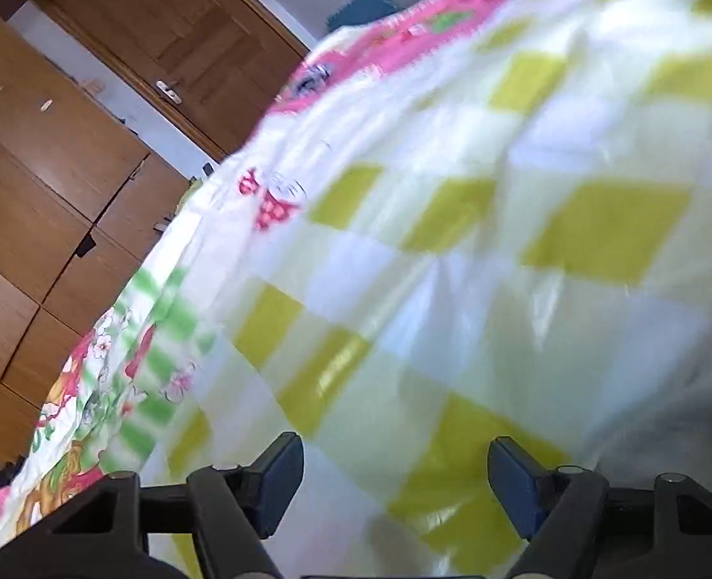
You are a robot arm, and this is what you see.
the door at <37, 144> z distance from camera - 1.62 metres
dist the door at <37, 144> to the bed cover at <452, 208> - 2.04 metres
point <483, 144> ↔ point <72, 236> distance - 1.96 metres
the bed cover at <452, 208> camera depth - 0.25 metres
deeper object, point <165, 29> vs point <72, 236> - point <165, 29>
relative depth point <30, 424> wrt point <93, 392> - 1.03 metres
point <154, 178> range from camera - 1.90 metres
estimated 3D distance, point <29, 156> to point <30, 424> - 1.15 metres
